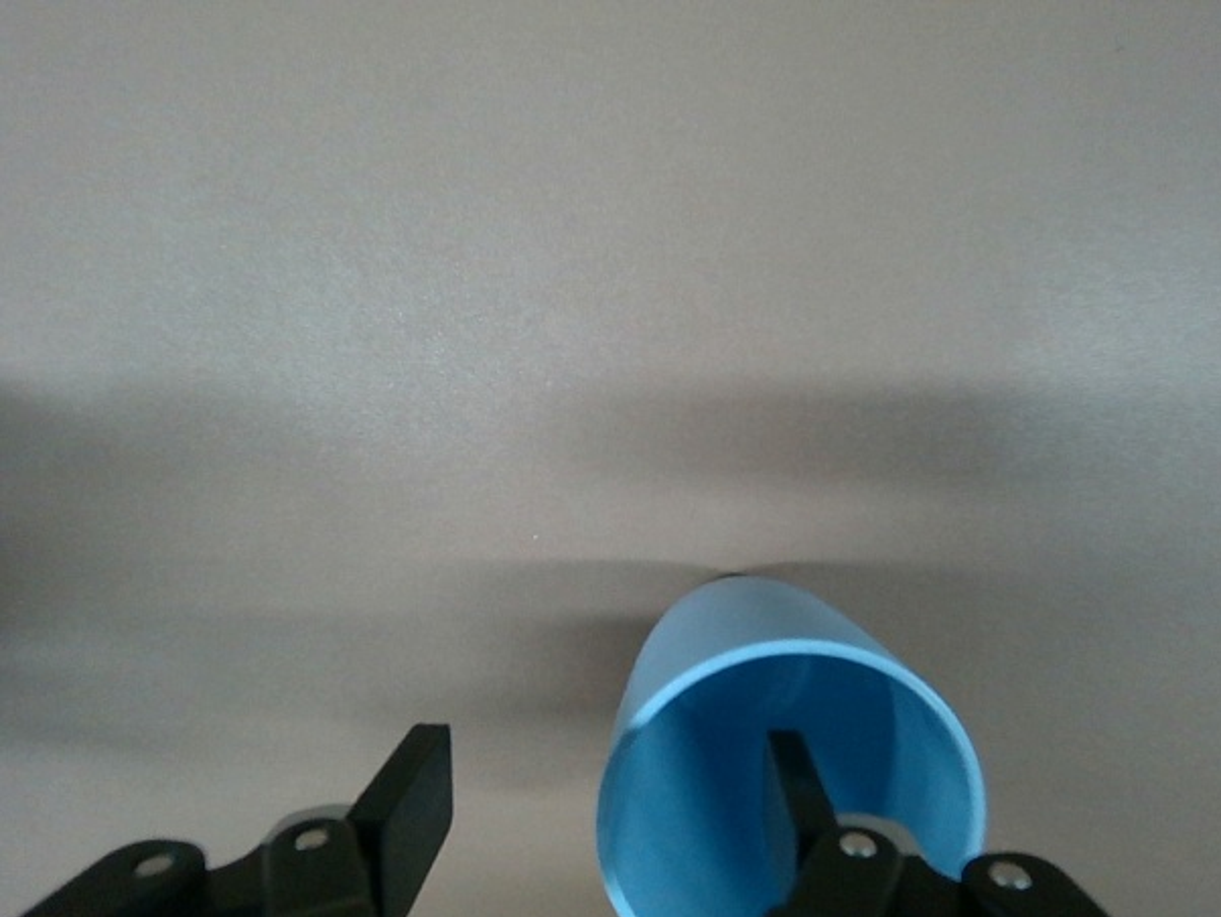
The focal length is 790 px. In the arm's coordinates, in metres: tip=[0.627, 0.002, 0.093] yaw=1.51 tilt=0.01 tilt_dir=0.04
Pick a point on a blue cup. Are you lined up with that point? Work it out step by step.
Blue cup: pixel (692, 847)
Where the gripper would land: (606, 792)
Error right in the image ≈ 0.020 m
Error up in the image ≈ -0.030 m
Image right, in the arm's axes = (cos(yaw), sin(yaw)) = (cos(1.51), sin(1.51)) = (0.061, 0.998)
Image up, in the arm's axes = (-sin(yaw), cos(yaw)) = (-0.998, 0.061)
Move = error right * image right + error up * image up = 0.020 * (0.061, 0.998) + (-0.030) * (-0.998, 0.061) = (0.031, 0.018) m
Goal = tip + move = (0.627, 0.002) + (0.031, 0.018) = (0.658, 0.020) m
Distance to move = sqrt(0.031^2 + 0.018^2) = 0.036 m
Lined up (within 0.02 m)? 0.036 >= 0.02, so no
